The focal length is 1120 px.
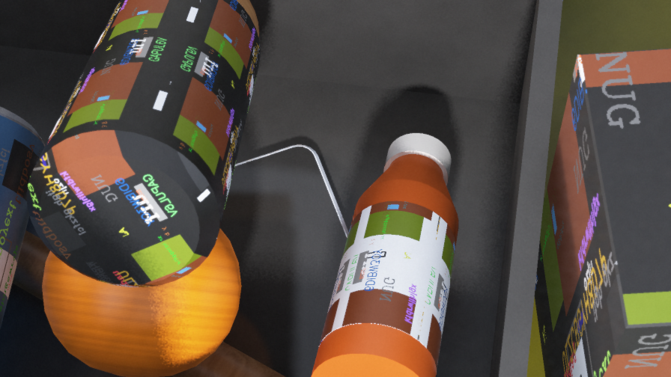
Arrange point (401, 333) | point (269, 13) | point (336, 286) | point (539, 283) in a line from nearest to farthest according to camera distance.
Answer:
point (401, 333) → point (336, 286) → point (539, 283) → point (269, 13)

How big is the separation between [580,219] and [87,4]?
0.286 m

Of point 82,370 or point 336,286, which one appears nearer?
point 336,286

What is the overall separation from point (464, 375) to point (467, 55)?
0.154 meters

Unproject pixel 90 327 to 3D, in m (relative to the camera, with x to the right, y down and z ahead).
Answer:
(-0.094, 0.053, 0.428)

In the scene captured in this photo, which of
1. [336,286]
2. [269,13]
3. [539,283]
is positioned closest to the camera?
[336,286]

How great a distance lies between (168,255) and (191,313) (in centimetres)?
5.4

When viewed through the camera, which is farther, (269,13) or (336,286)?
(269,13)

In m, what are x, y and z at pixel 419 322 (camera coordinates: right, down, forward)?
(0.032, 0.051, 0.423)

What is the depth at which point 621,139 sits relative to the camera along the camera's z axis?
364mm

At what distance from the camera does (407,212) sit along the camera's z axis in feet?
1.516

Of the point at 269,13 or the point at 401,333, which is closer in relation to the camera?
the point at 401,333

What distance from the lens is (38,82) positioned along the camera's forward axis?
59.6cm

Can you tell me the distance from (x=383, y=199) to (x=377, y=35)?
0.348ft

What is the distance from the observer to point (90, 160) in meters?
0.364

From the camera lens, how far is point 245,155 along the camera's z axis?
56.7cm

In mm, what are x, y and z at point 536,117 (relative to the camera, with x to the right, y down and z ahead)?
(78, -27, 431)

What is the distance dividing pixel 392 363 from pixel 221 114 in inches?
4.32

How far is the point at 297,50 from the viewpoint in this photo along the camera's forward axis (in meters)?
0.564

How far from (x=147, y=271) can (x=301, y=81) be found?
220 millimetres

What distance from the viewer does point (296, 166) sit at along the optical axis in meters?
0.553

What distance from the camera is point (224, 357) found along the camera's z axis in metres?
0.489

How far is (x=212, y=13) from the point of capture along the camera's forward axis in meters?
0.446
